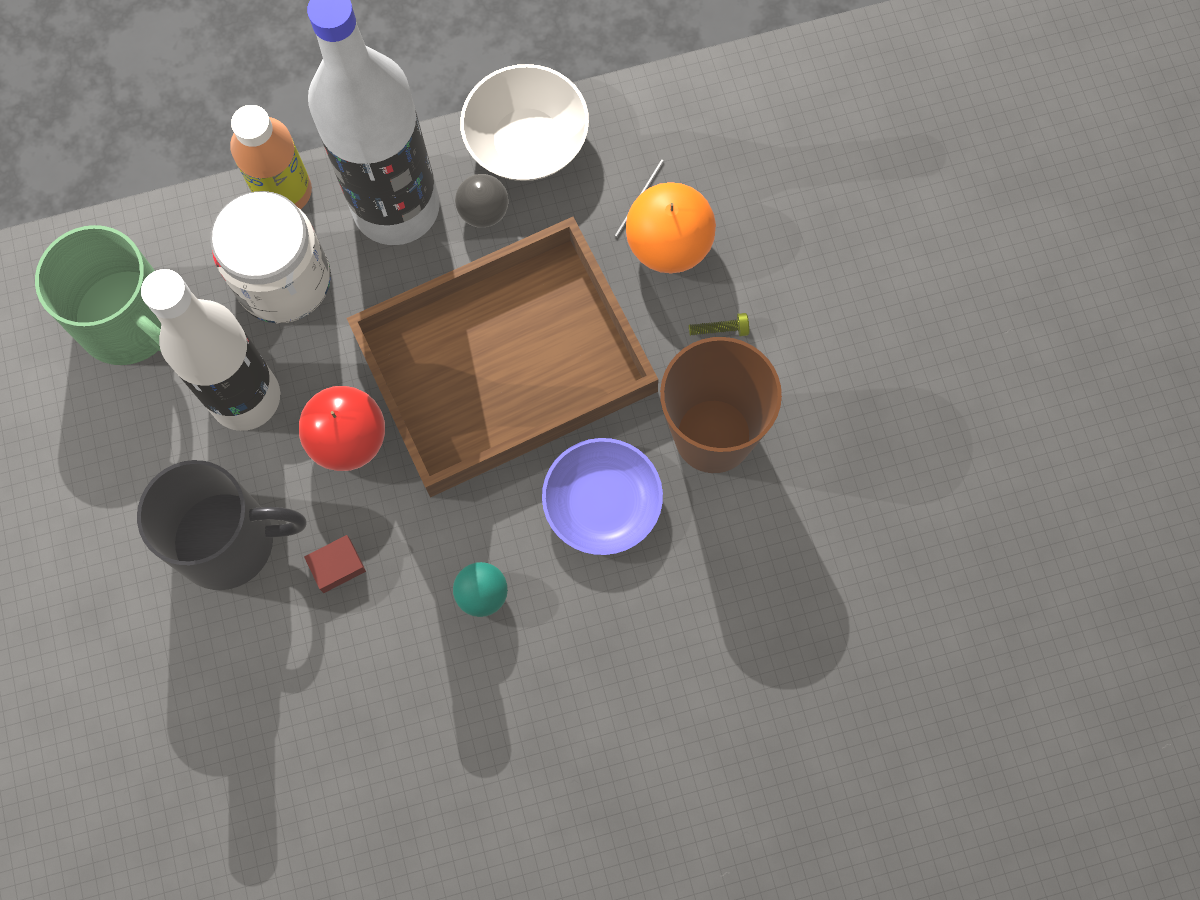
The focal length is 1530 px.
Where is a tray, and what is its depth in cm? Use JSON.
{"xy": [503, 356], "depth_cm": 127.3}
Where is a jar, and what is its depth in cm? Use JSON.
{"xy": [270, 257], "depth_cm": 120.2}
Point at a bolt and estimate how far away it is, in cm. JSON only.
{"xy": [723, 326], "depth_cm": 126.6}
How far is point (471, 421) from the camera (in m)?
1.257
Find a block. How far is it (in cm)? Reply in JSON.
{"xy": [335, 564], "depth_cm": 121.1}
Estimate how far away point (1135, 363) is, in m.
1.263
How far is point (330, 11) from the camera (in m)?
1.028
